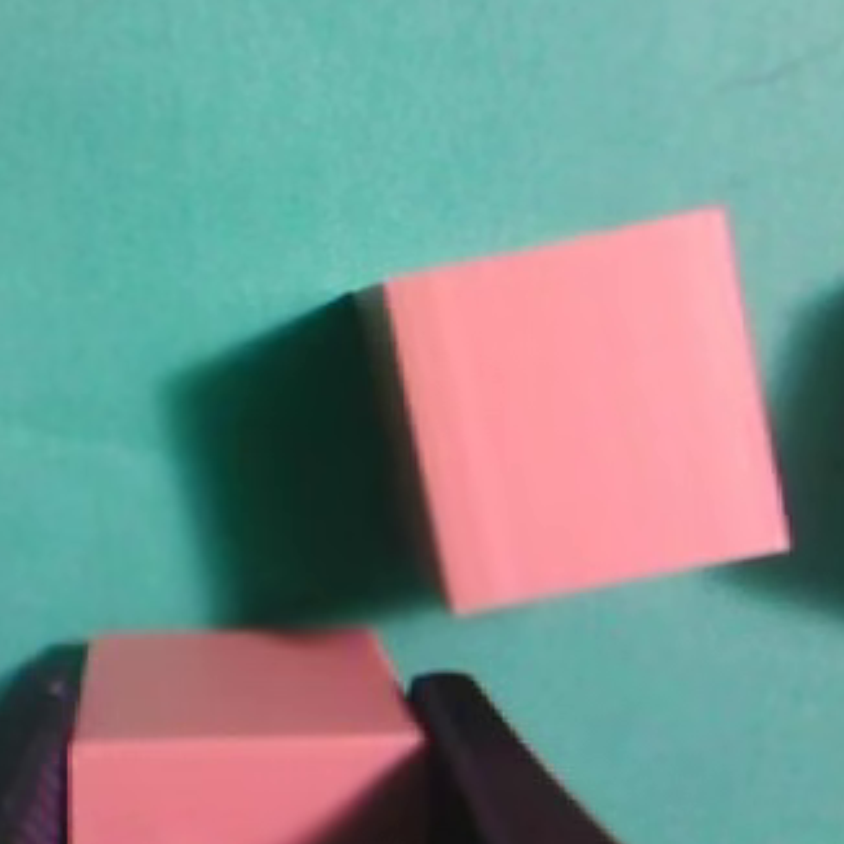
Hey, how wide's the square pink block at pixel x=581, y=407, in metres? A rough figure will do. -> 0.03 m.
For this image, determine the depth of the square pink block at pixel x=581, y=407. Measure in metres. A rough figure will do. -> 0.11 m.
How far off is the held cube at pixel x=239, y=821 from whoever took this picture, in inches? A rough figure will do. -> 4 in.
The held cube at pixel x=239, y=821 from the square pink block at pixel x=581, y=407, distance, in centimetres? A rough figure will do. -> 5 cm.
